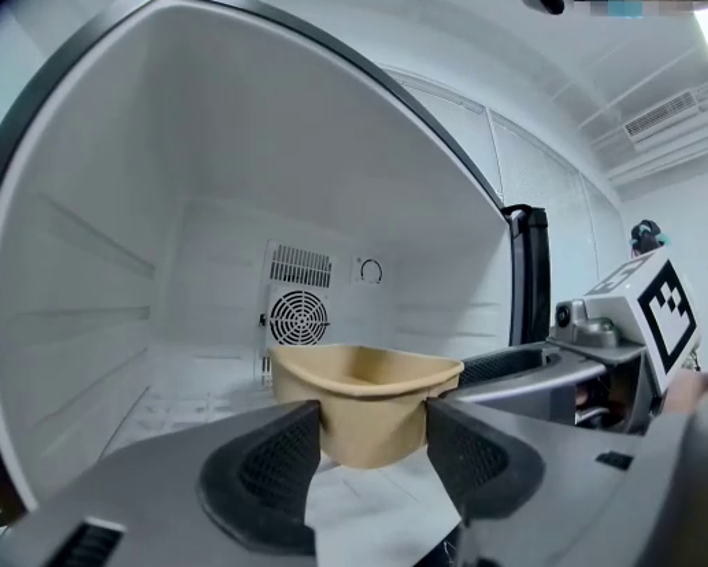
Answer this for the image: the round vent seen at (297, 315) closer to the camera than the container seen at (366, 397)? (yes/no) no
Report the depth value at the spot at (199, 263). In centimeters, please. roughly 21.4 centimeters
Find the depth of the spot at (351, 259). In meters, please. roughly 0.338 meters
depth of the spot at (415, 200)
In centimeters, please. roughly 20.9 centimeters
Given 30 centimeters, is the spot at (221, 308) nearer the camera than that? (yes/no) yes
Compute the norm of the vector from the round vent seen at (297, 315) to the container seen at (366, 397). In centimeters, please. roughly 20.7 centimeters
